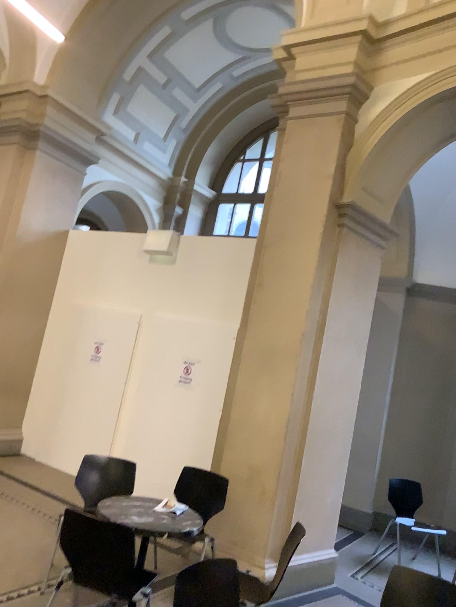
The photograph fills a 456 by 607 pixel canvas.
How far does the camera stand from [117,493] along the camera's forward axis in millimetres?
3931

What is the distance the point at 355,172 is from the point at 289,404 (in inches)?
79.1

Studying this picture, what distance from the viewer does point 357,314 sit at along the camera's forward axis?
4552 mm

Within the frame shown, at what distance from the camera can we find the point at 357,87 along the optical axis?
14.4 ft

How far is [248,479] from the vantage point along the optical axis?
4.16m

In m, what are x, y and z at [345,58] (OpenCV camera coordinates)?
(1.01, -2.11, 4.45)

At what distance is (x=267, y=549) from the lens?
157 inches

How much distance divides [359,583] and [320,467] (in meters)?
1.12

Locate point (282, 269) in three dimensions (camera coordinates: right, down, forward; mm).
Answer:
(462, -294, 4402)

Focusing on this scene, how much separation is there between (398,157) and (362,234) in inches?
28.5

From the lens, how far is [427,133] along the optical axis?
4.36 m

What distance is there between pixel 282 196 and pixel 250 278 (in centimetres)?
78

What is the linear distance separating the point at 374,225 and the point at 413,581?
298cm

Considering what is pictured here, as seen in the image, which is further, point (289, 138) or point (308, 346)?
point (289, 138)

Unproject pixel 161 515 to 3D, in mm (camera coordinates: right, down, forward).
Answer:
(-399, 1271, 3090)

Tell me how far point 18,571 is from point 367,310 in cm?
342

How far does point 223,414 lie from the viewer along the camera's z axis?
4500mm

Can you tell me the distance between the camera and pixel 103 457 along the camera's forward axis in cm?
410

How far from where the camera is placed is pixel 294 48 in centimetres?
475
